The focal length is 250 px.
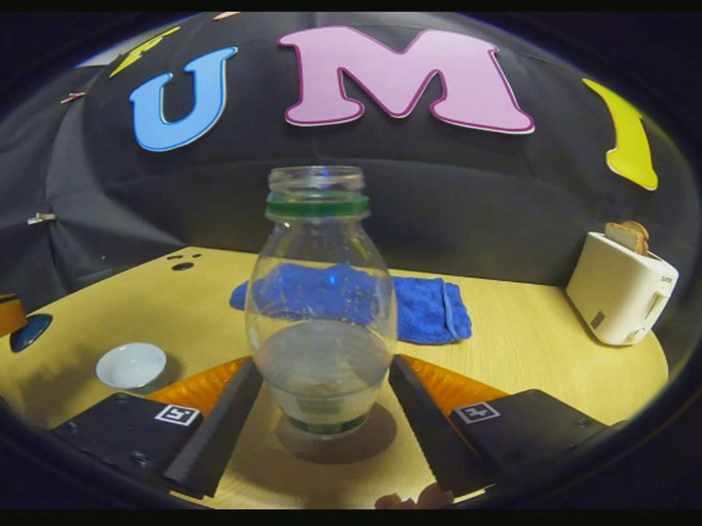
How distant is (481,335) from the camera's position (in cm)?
28.5

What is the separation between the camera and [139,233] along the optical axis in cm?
45.0

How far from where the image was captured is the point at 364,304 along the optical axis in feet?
0.296

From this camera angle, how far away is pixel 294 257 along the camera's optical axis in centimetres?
8.5

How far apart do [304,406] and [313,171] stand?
0.415 ft

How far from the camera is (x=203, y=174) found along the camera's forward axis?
17.46 inches

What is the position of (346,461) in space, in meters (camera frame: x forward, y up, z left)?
(0.130, -0.179, -0.004)

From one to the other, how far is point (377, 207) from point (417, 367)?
0.351 meters

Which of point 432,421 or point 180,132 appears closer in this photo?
point 432,421

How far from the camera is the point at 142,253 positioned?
488 millimetres

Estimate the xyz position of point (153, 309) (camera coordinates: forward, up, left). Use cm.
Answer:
(32.0, -8.7, 34.8)

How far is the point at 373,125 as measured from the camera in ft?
1.094

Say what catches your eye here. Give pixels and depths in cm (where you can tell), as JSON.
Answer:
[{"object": "round coaster", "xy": [364, 444], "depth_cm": 15.0}, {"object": "lid", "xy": [30, 332]}, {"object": "water bottle", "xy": [320, 318]}]

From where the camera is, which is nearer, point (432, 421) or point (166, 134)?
point (432, 421)

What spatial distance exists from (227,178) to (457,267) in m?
0.515

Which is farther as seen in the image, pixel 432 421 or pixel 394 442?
pixel 394 442

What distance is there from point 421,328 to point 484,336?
0.096 metres

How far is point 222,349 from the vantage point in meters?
0.256
